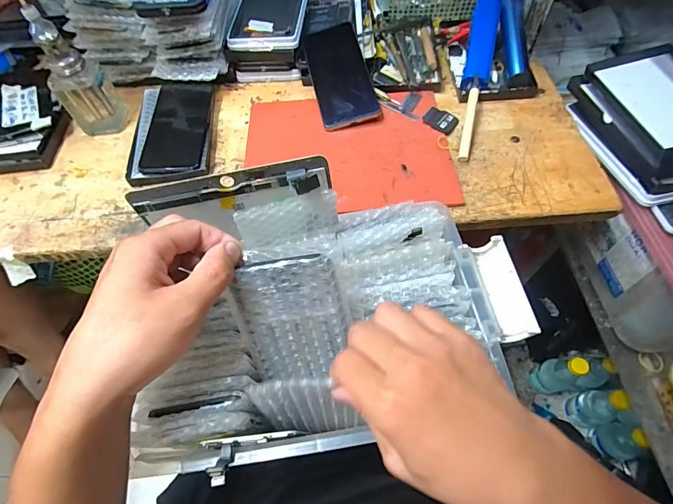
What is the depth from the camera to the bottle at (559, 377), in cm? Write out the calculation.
Edges: (528, 377), (590, 370)
Actual size parallel to the image plane ≈ 13.2 cm
Size in the image = √((590 − 528)² + (377 − 370)²) = 62 px
Focal length ≈ 370 px
Depth = focal length × actual size / size in the image = 370 × 13.2 / 62 = 78.8 cm
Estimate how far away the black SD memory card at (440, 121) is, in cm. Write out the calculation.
Edges: (426, 112), (455, 128)
Actual size parallel to the image plane ≈ 4.3 cm
Size in the image = √((455 − 426)² + (128 − 112)²) = 33 px
Depth = focal length × actual size / size in the image = 370 × 4.3 / 33 = 48.2 cm
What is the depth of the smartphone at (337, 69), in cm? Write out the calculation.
Edges: (326, 29), (354, 125)
Actual size parallel to the image plane ≈ 13.4 cm
Size in the image = √((354 − 326)² + (125 − 29)²) = 100 px
Depth = focal length × actual size / size in the image = 370 × 13.4 / 100 = 49.6 cm
